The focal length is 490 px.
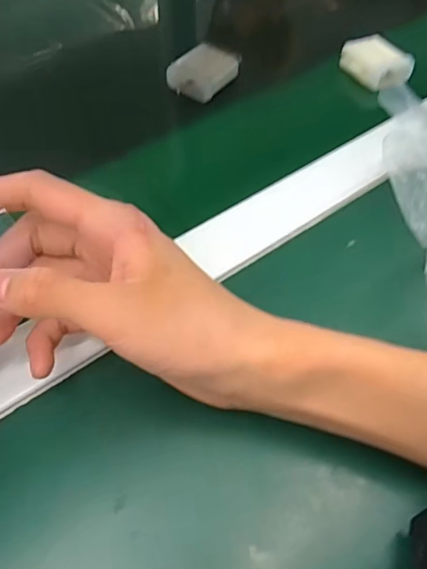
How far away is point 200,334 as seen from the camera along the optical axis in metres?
0.200

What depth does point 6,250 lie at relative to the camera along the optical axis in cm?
23.8

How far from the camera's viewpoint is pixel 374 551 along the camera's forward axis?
0.221 metres

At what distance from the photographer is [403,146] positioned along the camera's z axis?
31.0 cm

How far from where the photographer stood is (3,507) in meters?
0.241

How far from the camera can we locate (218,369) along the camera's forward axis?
203mm

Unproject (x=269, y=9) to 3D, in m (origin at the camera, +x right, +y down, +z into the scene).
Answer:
(0.139, -0.674, 1.195)

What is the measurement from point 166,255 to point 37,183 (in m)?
0.067

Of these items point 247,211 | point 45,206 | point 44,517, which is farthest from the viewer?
point 247,211

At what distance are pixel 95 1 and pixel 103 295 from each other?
1.765ft

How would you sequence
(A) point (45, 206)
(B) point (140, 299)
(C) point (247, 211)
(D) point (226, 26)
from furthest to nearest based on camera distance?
(D) point (226, 26) > (C) point (247, 211) > (A) point (45, 206) > (B) point (140, 299)

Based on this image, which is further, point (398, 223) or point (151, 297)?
point (398, 223)

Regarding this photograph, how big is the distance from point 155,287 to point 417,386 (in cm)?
11.4

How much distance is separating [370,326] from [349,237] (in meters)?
0.060

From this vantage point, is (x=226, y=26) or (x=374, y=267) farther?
(x=226, y=26)

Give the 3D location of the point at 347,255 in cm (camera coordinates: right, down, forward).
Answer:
(8.4, -1.9, 30.7)

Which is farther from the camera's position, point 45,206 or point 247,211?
point 247,211

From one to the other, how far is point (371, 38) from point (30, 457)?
0.417m

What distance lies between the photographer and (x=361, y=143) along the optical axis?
346 millimetres

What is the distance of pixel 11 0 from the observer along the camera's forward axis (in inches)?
20.44

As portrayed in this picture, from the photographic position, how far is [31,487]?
247 mm

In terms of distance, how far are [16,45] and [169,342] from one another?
1.612ft

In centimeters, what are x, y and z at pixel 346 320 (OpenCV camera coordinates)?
(8.0, 2.2, 29.4)
